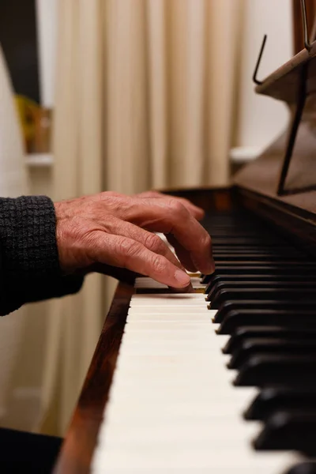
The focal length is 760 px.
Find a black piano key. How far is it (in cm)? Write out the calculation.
Position in the image: (253, 257)
Edge pixels: (214, 257), (300, 259)
Size in the image = √((300 − 214)² + (259 − 257)²) = 86 px
Physical size ≈ 9.3 cm
Distance = focal length × physical size ÷ size in the image = 760 × 9.3 ÷ 86 = 82.2 cm
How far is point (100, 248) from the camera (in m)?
0.77
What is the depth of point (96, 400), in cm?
55.4
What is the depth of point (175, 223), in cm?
81.9
